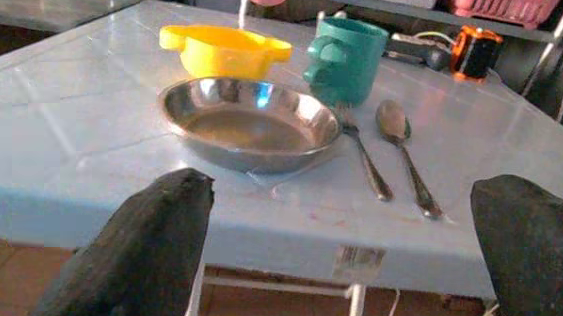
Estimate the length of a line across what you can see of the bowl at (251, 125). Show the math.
Actual span ≈ 14.8 cm
Opposite edges: (167, 118), (339, 134)
Span in the image = √((339 − 167)² + (134 − 118)²) = 173 px
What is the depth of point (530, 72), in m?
1.041
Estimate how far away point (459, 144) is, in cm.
47.4
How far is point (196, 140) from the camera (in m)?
0.309
